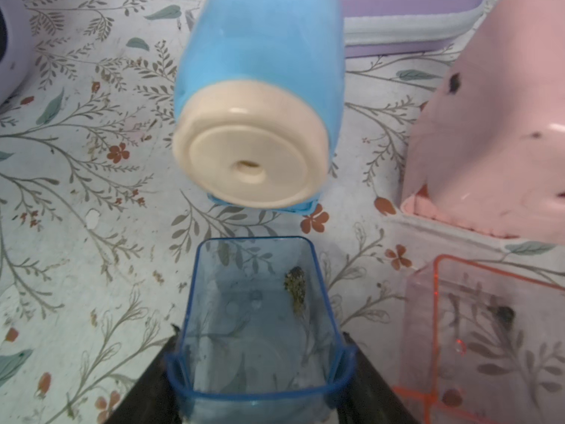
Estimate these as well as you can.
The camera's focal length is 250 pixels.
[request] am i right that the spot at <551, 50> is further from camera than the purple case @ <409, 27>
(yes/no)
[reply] No
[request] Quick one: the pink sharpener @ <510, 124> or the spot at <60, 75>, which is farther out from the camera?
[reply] The spot at <60, 75> is farther.
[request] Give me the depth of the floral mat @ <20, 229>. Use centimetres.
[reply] 13.0 centimetres.
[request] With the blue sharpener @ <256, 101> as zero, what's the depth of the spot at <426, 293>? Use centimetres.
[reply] That's about 6.5 centimetres.
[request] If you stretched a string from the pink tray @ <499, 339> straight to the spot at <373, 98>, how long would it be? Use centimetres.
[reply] It comes to 13.9 centimetres.
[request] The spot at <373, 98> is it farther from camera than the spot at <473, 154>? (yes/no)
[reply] Yes
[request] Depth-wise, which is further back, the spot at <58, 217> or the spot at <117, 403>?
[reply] Looks like the spot at <58, 217>.
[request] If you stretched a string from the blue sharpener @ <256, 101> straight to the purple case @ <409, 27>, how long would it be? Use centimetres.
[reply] I'd say 16.0 centimetres.
